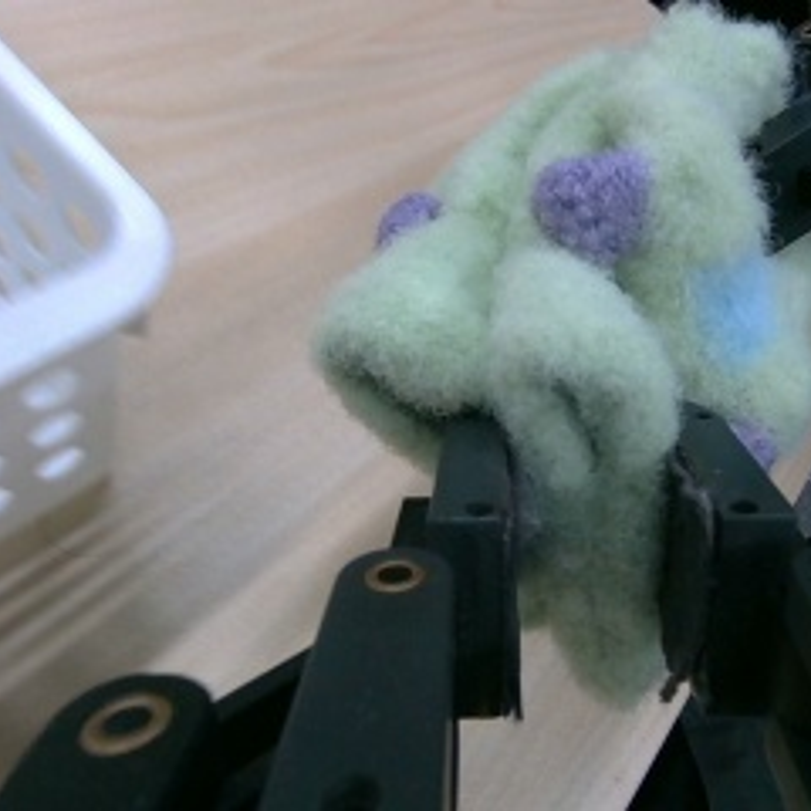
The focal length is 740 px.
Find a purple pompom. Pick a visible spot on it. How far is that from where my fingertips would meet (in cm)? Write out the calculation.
Where the fingertips would meet: pixel (583, 454), depth ≈ 11.4 cm
Purple pompom: pixel (593, 190), depth ≈ 9.2 cm
Forward = object depth - fingertip depth = 9.2 - 11.4 = -2.2 cm
Right of the fingertips ≈ -0.1 cm
Down from the fingertips ≈ -3.4 cm
Distance = sqrt(forward^2 + right^2 + down^2) = sqrt((-2.2)^2 + (-0.1)^2 + (-3.4)^2) = 4.1 cm
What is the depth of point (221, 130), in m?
0.25
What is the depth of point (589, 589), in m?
0.10
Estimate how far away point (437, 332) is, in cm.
9.2
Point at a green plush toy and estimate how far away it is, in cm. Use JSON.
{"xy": [572, 295], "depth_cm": 8.8}
